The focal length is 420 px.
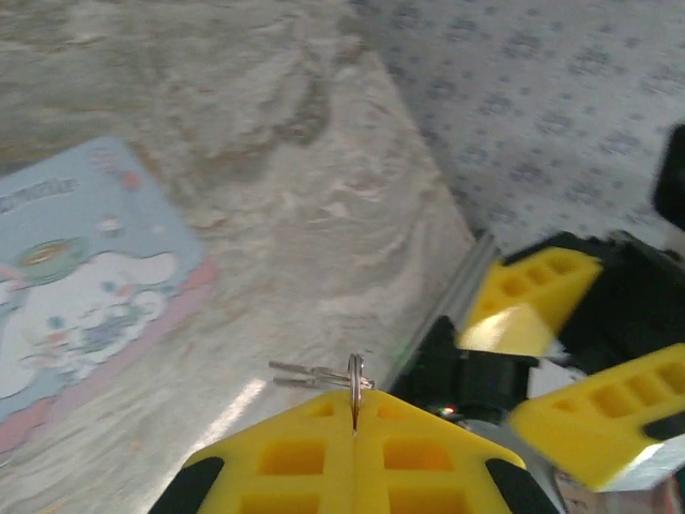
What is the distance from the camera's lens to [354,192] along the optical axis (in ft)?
1.75

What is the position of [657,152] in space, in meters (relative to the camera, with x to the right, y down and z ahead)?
(0.404, -0.133, 0.528)

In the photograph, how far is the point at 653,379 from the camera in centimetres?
11.4

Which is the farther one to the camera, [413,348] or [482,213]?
[482,213]

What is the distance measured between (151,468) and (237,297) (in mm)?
159

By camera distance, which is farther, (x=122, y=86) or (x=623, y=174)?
(x=623, y=174)

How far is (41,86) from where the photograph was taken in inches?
12.78

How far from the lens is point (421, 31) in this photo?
608 mm

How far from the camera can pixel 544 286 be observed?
16.4 cm

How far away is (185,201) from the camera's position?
388 mm

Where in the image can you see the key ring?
[355, 377]

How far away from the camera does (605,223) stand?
0.61 metres

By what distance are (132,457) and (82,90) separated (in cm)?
30.0

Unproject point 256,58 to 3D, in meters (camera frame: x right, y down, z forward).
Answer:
(-0.093, -0.221, 0.465)

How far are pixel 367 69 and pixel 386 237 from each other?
0.24 m

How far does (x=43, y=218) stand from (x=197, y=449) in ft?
0.74

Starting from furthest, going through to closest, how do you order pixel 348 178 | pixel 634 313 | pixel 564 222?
pixel 564 222, pixel 348 178, pixel 634 313

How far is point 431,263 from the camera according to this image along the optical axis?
2.021 ft
